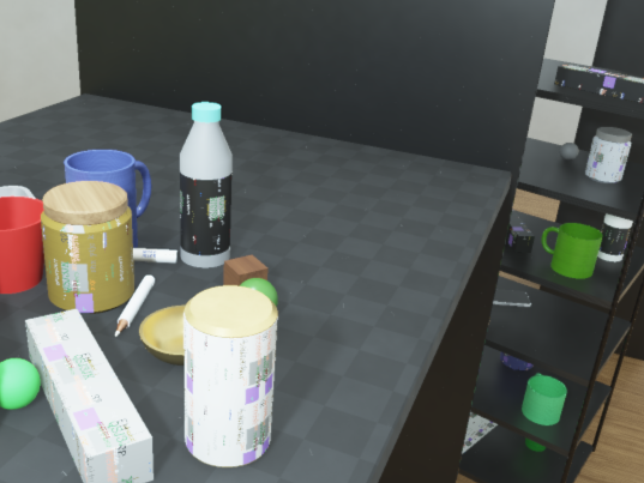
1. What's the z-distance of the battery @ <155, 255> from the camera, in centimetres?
80.7
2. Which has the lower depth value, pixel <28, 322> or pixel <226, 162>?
pixel <28, 322>
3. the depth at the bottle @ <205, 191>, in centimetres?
77.2
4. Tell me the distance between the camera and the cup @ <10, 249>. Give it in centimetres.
70.1
